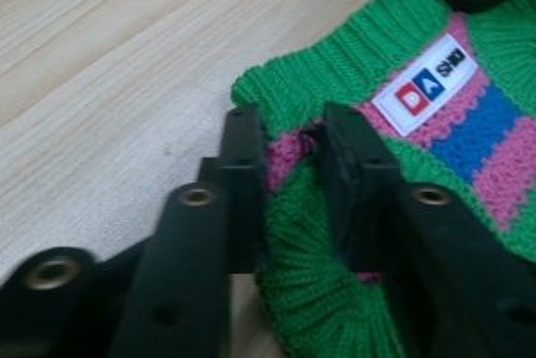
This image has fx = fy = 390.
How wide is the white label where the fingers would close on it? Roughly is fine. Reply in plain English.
I'd estimate 15 millimeters.

